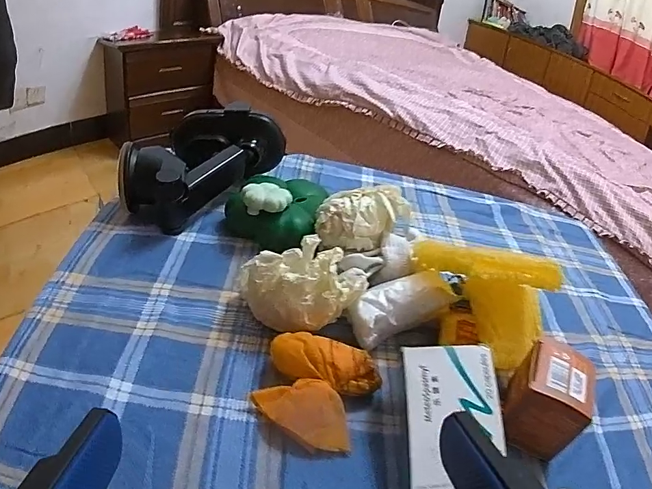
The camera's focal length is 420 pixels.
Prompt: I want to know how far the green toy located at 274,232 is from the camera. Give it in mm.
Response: 309 mm

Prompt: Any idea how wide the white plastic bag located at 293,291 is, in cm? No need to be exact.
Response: 6 cm

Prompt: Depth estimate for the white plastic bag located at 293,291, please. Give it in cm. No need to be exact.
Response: 24 cm

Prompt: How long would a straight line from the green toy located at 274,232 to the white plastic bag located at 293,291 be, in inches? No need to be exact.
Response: 3 in

